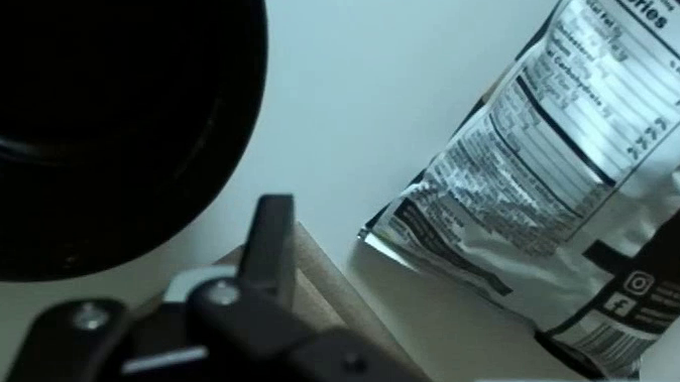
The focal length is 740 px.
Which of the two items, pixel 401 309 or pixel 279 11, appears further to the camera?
pixel 401 309

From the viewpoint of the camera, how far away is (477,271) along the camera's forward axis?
0.276 metres

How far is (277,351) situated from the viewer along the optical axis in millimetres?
96

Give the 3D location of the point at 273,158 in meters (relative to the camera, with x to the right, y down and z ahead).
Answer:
(-0.026, -0.013, 0.291)

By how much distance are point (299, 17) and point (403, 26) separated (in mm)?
38

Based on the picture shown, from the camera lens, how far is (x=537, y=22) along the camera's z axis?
26.1 cm

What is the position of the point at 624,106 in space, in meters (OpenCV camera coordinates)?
(0.086, -0.026, 0.221)

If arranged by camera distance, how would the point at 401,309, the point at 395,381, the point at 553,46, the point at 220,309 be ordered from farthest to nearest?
the point at 401,309 > the point at 553,46 > the point at 220,309 > the point at 395,381

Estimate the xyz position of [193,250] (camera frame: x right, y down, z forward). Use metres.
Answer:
(-0.061, 0.025, 0.313)

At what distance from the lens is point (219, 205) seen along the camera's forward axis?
0.302 meters

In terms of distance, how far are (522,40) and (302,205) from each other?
0.107 m

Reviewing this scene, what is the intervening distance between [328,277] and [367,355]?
0.711 feet

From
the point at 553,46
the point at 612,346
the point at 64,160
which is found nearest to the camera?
the point at 553,46

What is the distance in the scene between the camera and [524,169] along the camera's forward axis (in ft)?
0.790

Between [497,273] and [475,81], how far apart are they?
71 mm

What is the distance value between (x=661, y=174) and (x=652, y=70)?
0.104 feet

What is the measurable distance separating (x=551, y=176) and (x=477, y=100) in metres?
0.054

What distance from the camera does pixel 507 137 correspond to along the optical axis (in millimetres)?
244

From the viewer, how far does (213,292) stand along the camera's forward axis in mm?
116

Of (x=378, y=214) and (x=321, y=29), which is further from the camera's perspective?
(x=378, y=214)

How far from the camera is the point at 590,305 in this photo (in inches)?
9.98

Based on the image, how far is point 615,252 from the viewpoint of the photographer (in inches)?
9.33

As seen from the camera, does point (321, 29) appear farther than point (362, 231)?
No
